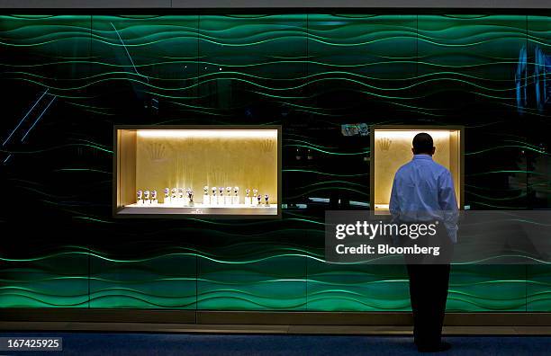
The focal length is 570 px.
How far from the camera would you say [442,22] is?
4.71 meters

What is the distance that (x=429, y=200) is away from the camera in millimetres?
3984

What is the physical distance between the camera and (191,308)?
15.7ft

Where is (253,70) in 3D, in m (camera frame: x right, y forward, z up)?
(-0.18, 4.74, 0.90)

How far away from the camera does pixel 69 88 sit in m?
4.82

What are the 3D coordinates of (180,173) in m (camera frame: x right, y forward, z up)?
(-0.84, 5.00, 0.04)

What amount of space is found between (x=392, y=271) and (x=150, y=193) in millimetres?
2206

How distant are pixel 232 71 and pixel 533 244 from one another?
114 inches

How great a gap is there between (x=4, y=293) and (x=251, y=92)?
8.98ft

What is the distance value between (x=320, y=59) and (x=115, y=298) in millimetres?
2660

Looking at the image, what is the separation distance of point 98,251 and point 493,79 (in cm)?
361

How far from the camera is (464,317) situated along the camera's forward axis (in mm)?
4660

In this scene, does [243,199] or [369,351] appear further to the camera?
[243,199]

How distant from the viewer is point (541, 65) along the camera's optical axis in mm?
4684

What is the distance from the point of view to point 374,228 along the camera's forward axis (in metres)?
4.74

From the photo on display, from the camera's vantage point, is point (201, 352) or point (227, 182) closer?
point (201, 352)

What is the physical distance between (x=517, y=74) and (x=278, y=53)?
198 cm

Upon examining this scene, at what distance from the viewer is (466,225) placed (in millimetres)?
4688

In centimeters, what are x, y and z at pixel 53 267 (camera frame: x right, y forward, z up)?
(-189, 483, -76)

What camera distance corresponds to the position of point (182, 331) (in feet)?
14.9
